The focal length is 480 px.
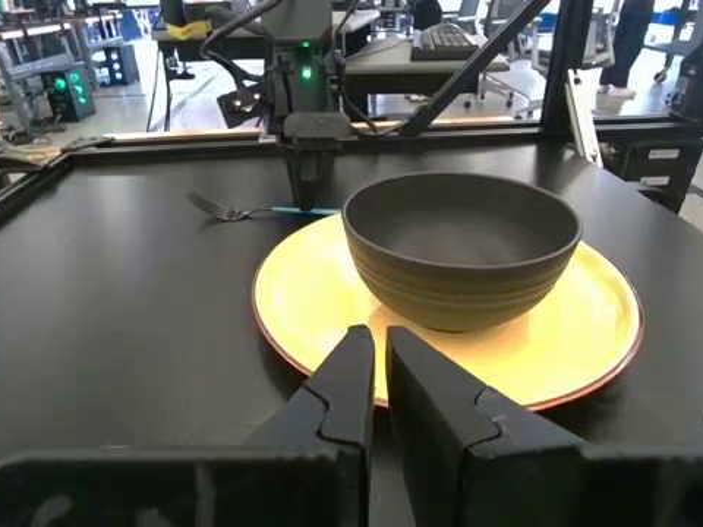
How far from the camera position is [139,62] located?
16.691 feet

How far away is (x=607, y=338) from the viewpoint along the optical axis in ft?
0.982

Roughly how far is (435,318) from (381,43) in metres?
1.111

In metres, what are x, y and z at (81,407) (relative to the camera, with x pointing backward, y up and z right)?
(-0.281, -0.088, -0.165)

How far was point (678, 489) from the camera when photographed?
3.6cm

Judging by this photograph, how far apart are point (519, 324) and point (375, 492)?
157 mm

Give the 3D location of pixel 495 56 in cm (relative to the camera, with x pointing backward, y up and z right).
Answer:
(-66.9, 29.0, 20.2)

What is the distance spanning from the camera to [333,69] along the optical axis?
1.561ft

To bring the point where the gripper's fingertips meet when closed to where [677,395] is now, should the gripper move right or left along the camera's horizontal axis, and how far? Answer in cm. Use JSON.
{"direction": "right", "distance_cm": 18.2}

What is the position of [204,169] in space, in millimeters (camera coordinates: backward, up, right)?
(-647, 130, -203)

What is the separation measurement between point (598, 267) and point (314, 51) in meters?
0.309

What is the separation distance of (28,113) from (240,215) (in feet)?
13.486

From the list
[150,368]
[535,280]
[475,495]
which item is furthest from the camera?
[150,368]

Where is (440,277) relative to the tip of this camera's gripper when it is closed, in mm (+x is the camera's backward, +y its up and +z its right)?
(-163, 12, 44)

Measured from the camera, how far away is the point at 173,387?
0.965 feet

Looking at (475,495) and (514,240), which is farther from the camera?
(514,240)

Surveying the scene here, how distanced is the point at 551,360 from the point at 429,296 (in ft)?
0.278

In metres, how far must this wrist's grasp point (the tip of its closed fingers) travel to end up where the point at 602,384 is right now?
0.234

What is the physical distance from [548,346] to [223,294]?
0.243 meters

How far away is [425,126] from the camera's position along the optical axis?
704 millimetres

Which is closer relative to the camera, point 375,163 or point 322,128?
point 322,128

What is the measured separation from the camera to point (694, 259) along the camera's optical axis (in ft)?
1.321

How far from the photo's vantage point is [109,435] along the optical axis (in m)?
0.262

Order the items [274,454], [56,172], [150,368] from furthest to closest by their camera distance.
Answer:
1. [56,172]
2. [150,368]
3. [274,454]

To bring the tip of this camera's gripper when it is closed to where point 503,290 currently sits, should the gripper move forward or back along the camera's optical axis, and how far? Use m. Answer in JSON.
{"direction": "forward", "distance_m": 0.162}

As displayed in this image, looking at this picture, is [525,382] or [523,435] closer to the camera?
[523,435]

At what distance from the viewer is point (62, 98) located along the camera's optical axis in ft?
12.572
